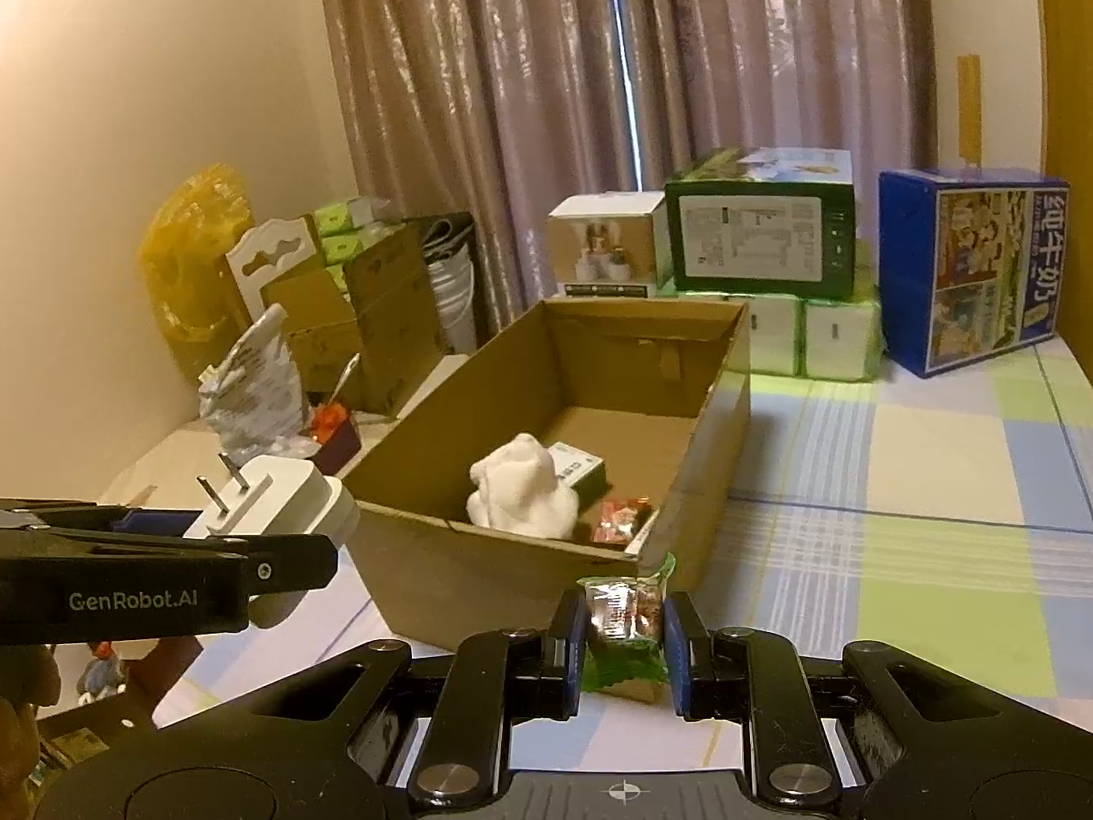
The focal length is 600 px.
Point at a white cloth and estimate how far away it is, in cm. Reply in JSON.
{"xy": [519, 487], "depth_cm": 43.9}
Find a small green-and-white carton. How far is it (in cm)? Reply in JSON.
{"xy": [579, 467], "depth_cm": 51.8}
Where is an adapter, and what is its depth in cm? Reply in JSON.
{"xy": [279, 504], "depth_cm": 18.3}
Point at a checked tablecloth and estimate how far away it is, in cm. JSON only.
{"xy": [946, 550], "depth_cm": 42.6}
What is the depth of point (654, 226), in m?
0.662
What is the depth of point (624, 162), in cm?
155.6
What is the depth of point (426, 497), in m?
0.452
